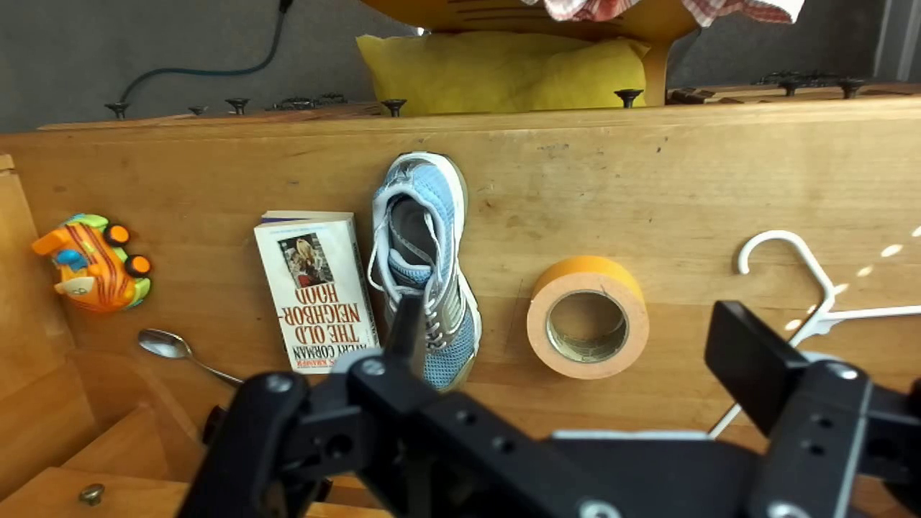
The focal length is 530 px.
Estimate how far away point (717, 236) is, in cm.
51.2
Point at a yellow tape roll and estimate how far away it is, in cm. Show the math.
Location: (593, 358)
Edges: (587, 256), (587, 378)
Apparent size = 378 - 256 = 122 px
Physical size ~ 12.4 cm
Distance = focal length * physical size / apparent size = 530 * 12.4 / 122 = 53.9 cm
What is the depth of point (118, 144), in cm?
60.9
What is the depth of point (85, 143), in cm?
61.8
